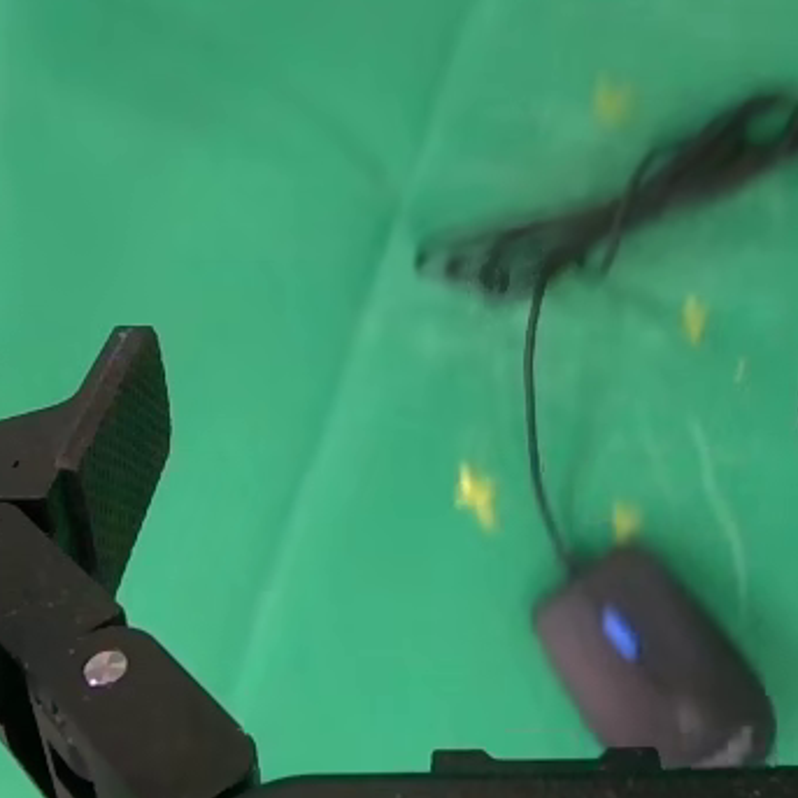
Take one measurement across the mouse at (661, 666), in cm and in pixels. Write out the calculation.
Actual size ~ 5.8 cm
Opposite edges: (589, 726), (716, 621)
Size in the image = sqrt((716 - 589)**2 + (726 - 621)**2) = 165 px
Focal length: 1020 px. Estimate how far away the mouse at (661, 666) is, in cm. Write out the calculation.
Distance from the camera = focal length * actual size / size in the image = 1020 * 5.8 / 165 = 35.9 cm
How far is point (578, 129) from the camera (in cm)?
35.0
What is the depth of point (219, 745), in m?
0.074
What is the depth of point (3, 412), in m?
0.342
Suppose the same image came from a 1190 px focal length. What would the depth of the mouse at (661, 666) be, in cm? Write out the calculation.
Distance from the camera = focal length * actual size / size in the image = 1190 * 5.8 / 165 = 41.8 cm
